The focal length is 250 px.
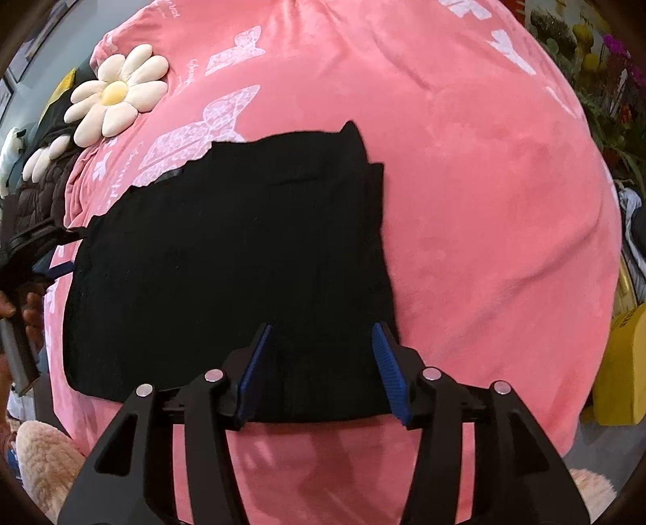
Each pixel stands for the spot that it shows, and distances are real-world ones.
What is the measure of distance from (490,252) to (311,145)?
188 millimetres

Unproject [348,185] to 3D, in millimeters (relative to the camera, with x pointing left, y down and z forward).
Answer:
(-22, -61, 191)

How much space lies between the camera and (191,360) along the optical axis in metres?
0.15

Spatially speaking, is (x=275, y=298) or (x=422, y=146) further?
(x=422, y=146)

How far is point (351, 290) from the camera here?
15.2 cm

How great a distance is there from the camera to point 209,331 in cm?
15.5

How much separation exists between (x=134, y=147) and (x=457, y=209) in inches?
24.13

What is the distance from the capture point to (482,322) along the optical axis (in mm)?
144

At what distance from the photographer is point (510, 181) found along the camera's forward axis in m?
0.18

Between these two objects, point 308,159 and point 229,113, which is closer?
point 308,159

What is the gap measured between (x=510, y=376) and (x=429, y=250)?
4.57 inches

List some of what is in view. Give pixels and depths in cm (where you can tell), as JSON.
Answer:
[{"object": "black garment", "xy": [226, 258], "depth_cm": 17.4}, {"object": "pink blanket", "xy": [464, 181], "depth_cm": 19.3}, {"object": "daisy-shaped cushion", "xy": [117, 93]}, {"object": "yellow box", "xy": [622, 363]}]

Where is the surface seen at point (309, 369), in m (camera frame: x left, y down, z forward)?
(0.007, 0.063, 0.137)

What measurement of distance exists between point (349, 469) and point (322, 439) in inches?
1.16

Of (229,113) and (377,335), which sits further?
(229,113)

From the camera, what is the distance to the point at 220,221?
0.19m

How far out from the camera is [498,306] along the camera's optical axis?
5.70 inches

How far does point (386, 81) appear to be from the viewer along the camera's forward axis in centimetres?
29.5
